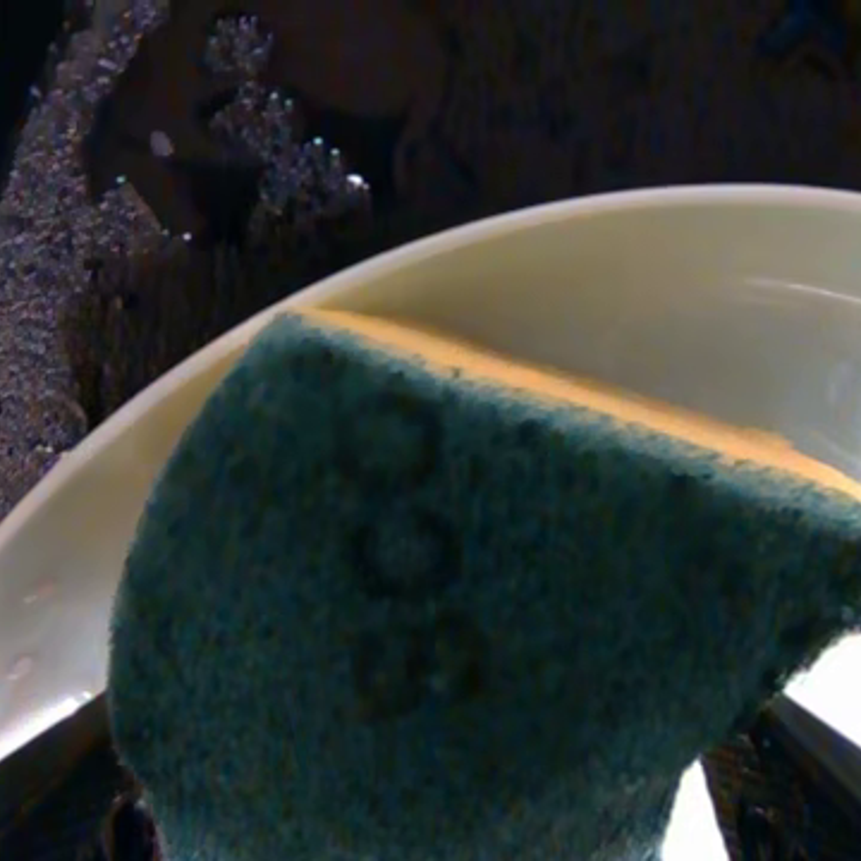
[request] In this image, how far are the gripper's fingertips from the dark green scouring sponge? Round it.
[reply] The dark green scouring sponge is 3 cm away.
